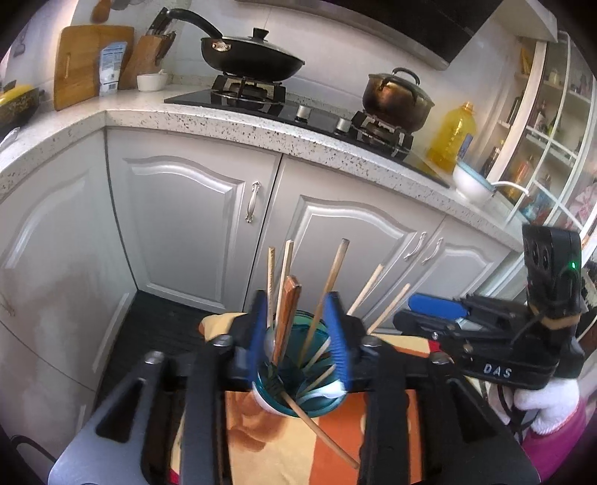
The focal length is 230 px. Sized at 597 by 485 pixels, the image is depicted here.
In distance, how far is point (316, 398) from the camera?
22.5 cm

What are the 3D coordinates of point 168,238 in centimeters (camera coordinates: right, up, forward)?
(-35.9, 1.5, 58.4)

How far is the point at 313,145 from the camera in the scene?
39.4cm

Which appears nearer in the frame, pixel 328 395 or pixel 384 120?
pixel 328 395

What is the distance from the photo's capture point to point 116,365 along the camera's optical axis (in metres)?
0.54

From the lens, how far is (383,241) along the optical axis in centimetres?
57.2

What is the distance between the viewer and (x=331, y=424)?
0.27m

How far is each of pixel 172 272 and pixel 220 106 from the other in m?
0.54

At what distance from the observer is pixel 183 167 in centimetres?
44.3

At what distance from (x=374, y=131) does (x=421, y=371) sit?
28.97 inches

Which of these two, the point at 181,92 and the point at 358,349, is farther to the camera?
the point at 181,92

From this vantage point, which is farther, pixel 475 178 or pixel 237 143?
pixel 475 178

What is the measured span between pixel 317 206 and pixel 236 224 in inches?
7.87

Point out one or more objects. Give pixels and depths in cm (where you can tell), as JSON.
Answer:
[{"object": "speckled countertop", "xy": [224, 123], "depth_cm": 36.5}, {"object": "teal glass cup", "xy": [299, 396]}, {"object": "black wok", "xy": [250, 56], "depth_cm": 41.6}, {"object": "brown-handled utensil", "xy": [287, 310], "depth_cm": 14.7}, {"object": "oil bottle", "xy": [452, 138], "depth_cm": 74.3}, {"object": "dark pot", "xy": [396, 97], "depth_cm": 50.2}]

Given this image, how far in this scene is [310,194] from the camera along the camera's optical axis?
0.49 meters

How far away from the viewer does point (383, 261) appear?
0.62m

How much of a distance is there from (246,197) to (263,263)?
0.21m

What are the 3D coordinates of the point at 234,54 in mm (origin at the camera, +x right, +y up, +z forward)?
(-147, 460, 403)
